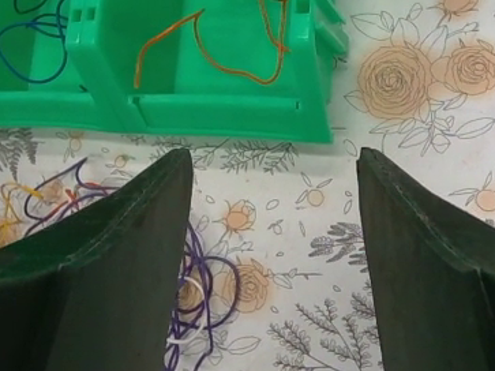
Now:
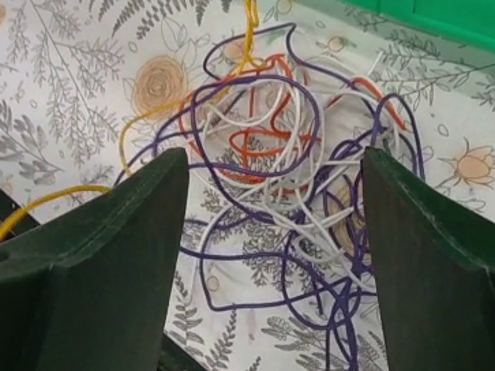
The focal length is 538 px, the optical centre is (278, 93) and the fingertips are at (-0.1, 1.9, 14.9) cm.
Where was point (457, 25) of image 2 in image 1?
[177, 127]
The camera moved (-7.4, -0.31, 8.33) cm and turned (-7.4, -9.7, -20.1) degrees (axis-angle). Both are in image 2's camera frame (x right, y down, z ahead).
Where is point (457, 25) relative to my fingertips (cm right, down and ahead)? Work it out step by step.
Match in image 1: (177, 127)
Lens distortion: small
Corrected for the turn = (177, 127) rotated by (7.4, 9.7, 20.1) degrees = (274, 38)
Parallax in x = 274 - 457 = -183 px
Pixels from centre = 274 - 278 = -4 px
Depth = (focal length * move right - pixels from centre * move ahead) / parallax = (538 * (-7.4) - (-4) * 8.33) / (-183) = (-3981.2 - (-33.32)) / (-183) = -3947.88 / (-183) = 21.6 cm
Right of the camera = (x - centre x) * depth / focal length = (457 - 278) * 21.6 / 538 = 7.2 cm
Down from the camera = (y - centre y) * depth / focal length = (25 - 93) * 21.6 / 538 = -2.7 cm
From the fingertips = (right, down, depth) - fingertips = (7.2, -2.7, 21.6) - (-0.1, 1.9, 14.9) = (7.3, -4.6, 6.7) cm
Between the fingers? no
